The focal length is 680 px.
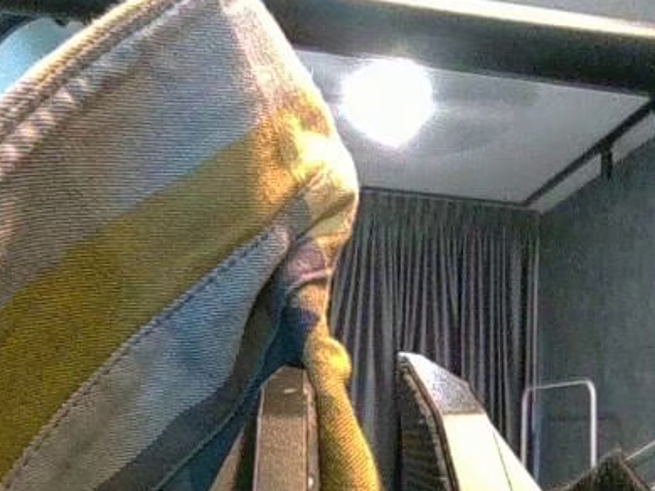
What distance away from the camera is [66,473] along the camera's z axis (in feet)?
0.332

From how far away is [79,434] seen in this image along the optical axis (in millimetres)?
101

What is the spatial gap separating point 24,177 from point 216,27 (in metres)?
0.033

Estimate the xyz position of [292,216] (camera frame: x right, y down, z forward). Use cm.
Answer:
(-0.6, -0.5, 11.1)

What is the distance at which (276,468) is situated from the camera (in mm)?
76

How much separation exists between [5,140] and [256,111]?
3.5cm

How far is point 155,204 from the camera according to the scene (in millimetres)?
100

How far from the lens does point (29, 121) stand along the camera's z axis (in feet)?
0.283

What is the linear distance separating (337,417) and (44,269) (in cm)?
4.6

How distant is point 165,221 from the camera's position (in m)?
0.101

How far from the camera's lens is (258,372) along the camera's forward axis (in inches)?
4.31

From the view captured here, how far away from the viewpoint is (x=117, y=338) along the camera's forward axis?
0.331 ft

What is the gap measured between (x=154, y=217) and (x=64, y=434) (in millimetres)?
35

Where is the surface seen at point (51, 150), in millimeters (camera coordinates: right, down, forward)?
(-36, -12, 89)
